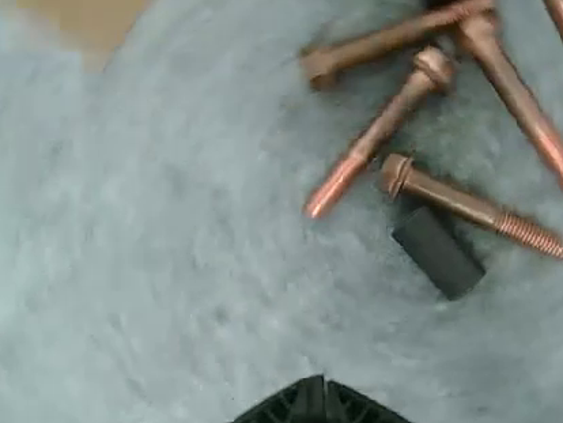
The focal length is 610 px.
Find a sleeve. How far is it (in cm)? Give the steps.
Location: (437, 249)
Endpoints: (418, 267), (454, 234)
Apparent size = sqrt((454 - 418)**2 + (267 - 234)**2) = 49 px
True size ~ 1.8 cm
Depth = focal length * true size / apparent size = 610 * 1.8 / 49 = 22.4 cm
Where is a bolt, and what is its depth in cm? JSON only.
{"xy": [473, 211], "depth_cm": 22.5}
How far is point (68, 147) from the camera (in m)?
0.250
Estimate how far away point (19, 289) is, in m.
0.255
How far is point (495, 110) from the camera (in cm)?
23.3
